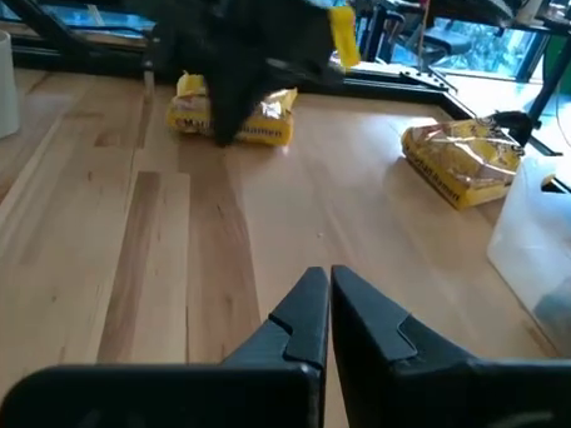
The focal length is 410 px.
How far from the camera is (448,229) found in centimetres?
35.0

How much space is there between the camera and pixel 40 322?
0.222 meters

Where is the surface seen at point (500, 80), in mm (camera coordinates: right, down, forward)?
(2030, -1261, 3767)

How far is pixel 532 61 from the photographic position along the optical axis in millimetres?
3749

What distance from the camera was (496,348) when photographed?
0.829ft

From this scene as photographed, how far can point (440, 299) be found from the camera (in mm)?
281

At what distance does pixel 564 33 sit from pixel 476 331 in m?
2.645

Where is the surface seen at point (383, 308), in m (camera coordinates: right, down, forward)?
(0.019, 0.018, 0.077)

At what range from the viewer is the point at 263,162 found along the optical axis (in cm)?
39.6

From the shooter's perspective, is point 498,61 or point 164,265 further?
point 498,61

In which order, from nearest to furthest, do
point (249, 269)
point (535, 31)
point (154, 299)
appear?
1. point (154, 299)
2. point (249, 269)
3. point (535, 31)

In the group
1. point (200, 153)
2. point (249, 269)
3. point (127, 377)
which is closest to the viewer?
point (127, 377)

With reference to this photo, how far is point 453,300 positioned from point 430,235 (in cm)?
7.1

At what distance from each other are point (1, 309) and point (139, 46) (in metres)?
0.417

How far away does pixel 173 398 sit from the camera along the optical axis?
0.116 feet

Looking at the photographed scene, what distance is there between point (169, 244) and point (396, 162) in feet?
0.869

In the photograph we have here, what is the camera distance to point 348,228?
1.085 feet

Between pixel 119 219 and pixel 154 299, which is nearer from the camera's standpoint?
pixel 154 299

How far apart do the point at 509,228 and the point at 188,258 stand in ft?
0.774

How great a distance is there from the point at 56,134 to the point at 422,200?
13.76 inches

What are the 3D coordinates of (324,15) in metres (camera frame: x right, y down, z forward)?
(0.026, -0.130, 0.264)

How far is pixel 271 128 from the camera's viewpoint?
411 millimetres

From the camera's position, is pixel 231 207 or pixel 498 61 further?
pixel 498 61
